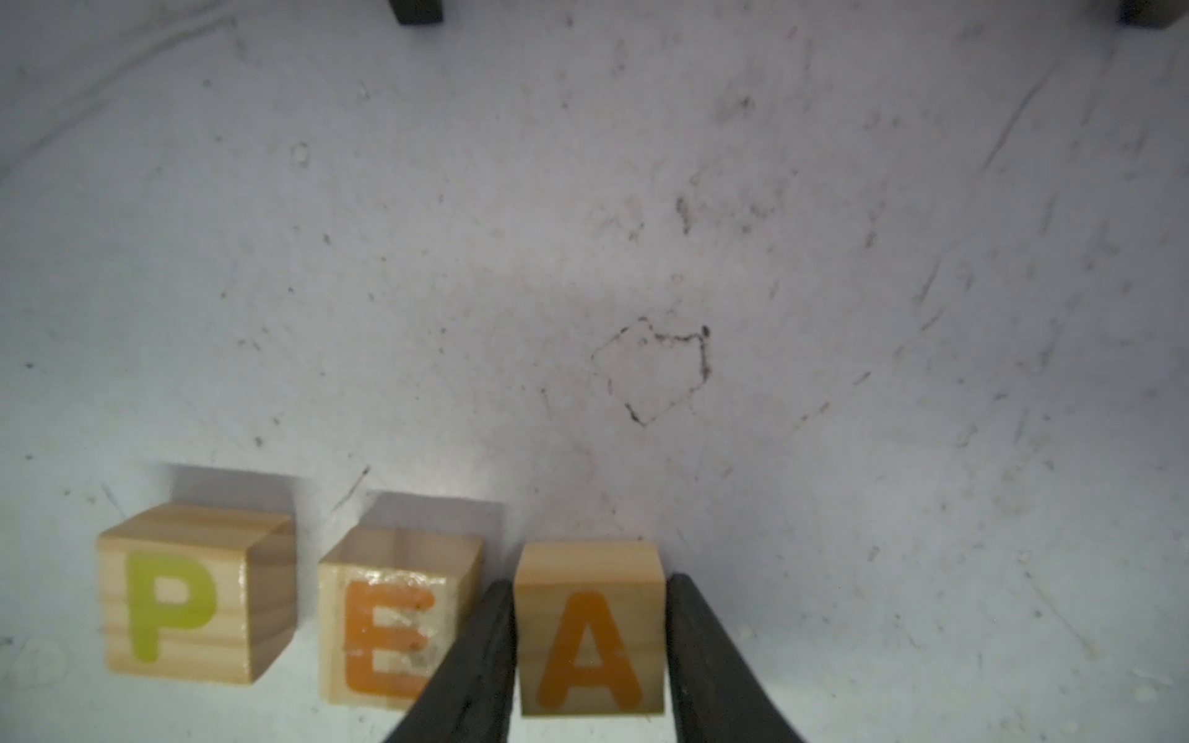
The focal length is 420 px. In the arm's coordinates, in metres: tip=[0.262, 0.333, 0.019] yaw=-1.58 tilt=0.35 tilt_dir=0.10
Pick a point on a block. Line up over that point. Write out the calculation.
Block: at (589, 628)
Going straight down, the gripper lands at: (589, 600)
Gap right in the image ≈ 0.001 m
Gap up in the image ≈ 0.003 m
Image right, in the arm's axes = (cos(yaw), sin(yaw)) = (cos(-1.58), sin(-1.58)) = (-0.009, -1.000)
Image up, in the arm's axes = (-sin(yaw), cos(yaw)) = (1.000, -0.009)
Move = gap right · image right + gap up · image up = 0.001 · (-0.009, -1.000) + 0.003 · (1.000, -0.009) = (0.003, -0.001) m
Goal = tip + move = (0.262, 0.333) + (0.003, -0.001) = (0.265, 0.332) m
Distance to move = √(0.003² + (-0.001)²) = 0.003 m
Lined up before moving (within 0.02 m)? 0.003 < 0.02, so yes
